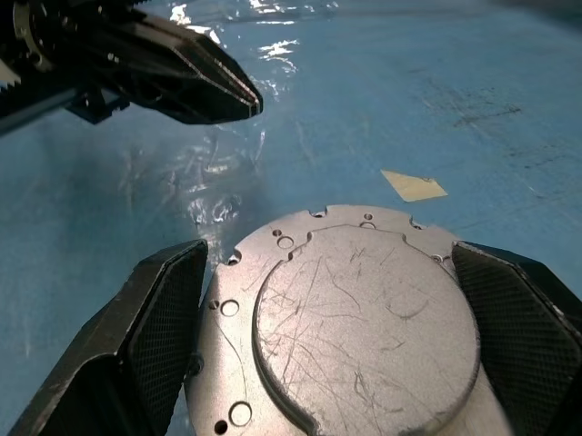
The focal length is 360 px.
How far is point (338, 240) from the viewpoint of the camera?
0.319 feet

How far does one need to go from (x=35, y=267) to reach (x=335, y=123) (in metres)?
0.194

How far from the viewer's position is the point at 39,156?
234mm

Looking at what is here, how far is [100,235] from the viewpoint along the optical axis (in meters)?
0.184

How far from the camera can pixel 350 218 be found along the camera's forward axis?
109mm

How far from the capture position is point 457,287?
8.6 cm

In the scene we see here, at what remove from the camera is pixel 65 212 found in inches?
7.77

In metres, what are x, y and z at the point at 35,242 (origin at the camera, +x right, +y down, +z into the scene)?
(-0.129, 0.011, 0.182)

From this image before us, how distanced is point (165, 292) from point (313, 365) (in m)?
0.034

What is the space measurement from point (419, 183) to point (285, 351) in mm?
154

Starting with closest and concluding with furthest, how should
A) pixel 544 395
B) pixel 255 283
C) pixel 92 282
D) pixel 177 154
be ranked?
1. pixel 544 395
2. pixel 255 283
3. pixel 92 282
4. pixel 177 154

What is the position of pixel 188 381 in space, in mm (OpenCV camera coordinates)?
(-21, 35, 78)

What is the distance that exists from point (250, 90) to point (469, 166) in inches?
5.97

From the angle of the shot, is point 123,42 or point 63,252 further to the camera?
point 63,252

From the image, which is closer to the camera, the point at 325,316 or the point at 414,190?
the point at 325,316

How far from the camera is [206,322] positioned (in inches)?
3.39

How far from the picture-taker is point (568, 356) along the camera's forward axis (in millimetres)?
60

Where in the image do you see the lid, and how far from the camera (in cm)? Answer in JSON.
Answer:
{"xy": [364, 318], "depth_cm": 8.1}
